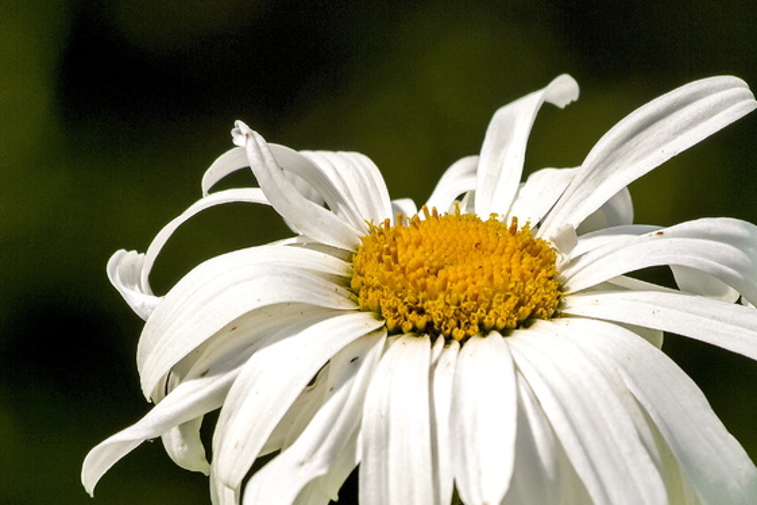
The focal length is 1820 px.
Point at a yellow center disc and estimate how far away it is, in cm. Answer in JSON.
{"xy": [454, 276], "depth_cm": 20.0}
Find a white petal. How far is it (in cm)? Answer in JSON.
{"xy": [732, 335], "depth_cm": 19.2}
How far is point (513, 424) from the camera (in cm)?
17.8
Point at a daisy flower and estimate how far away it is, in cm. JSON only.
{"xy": [471, 357], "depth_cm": 19.0}
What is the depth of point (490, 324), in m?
0.197
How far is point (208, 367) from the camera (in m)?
0.196
